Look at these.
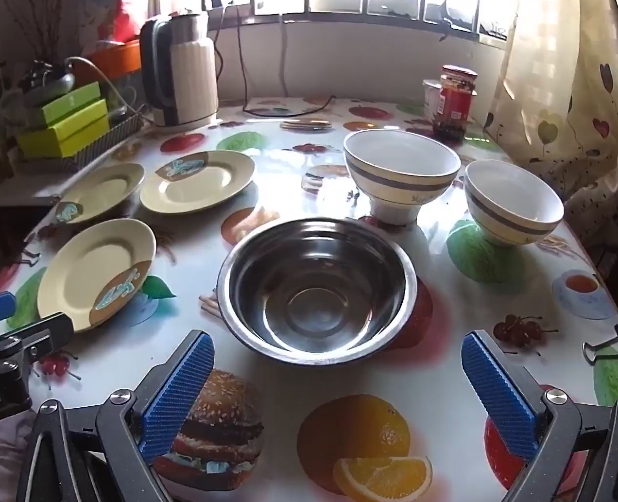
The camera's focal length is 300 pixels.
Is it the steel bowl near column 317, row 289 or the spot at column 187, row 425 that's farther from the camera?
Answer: As for the steel bowl near column 317, row 289 and the spot at column 187, row 425, the farther away is the steel bowl near column 317, row 289.
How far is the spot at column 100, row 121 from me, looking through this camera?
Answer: The spot at column 100, row 121 lies at roughly 49.6 cm from the camera.
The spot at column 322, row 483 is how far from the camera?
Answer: The scene depth at the spot at column 322, row 483 is 12.7 cm.
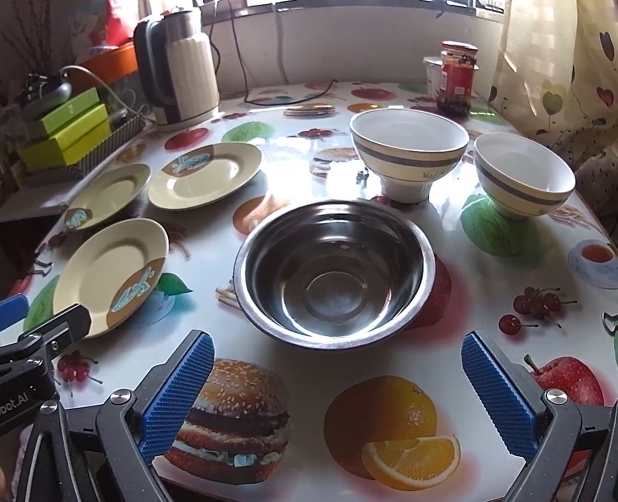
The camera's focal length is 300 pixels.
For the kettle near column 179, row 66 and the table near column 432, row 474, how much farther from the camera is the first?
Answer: Subtracting the depth of the table near column 432, row 474 from that of the kettle near column 179, row 66 gives 31.9 cm.
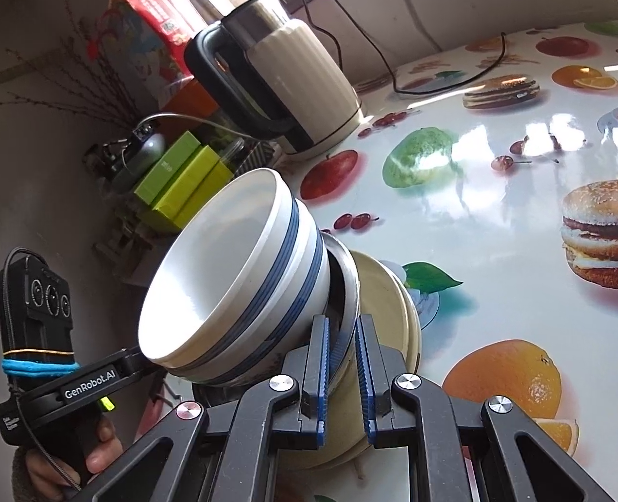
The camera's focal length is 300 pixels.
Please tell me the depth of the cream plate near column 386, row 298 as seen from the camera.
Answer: Seen from the camera, the cream plate near column 386, row 298 lies at a depth of 15.7 cm.
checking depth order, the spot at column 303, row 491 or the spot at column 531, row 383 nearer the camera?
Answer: Of the spot at column 531, row 383 and the spot at column 303, row 491, the one nearer the lens is the spot at column 531, row 383.
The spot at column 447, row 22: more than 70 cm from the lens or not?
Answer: no
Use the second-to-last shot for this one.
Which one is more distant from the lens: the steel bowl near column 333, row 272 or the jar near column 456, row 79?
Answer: As for the steel bowl near column 333, row 272 and the jar near column 456, row 79, the farther away is the jar.
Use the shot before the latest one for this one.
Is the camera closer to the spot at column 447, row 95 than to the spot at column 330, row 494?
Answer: no
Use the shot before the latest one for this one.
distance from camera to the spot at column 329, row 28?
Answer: The range from the camera to the spot at column 329, row 28 is 57.1 cm.
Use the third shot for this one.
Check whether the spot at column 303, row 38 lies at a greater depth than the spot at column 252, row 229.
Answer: yes
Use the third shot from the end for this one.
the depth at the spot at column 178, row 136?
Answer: From where the picture was taken, the spot at column 178, row 136 is about 49.9 cm away.
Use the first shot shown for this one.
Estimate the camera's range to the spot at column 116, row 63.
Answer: The spot at column 116, row 63 lies at roughly 48.6 cm from the camera.
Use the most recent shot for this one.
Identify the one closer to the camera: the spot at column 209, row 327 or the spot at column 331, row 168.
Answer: Looking at the spot at column 209, row 327 and the spot at column 331, row 168, what sits nearer the lens is the spot at column 209, row 327.
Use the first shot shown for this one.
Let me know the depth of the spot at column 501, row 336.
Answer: The distance between the lens and the spot at column 501, row 336 is 18.7 cm.
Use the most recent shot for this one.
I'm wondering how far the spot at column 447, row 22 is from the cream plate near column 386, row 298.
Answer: The vector from the cream plate near column 386, row 298 to the spot at column 447, row 22 has a length of 51.0 cm.
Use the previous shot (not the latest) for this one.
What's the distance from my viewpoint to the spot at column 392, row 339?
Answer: The camera is separated from the spot at column 392, row 339 by 18.5 cm.
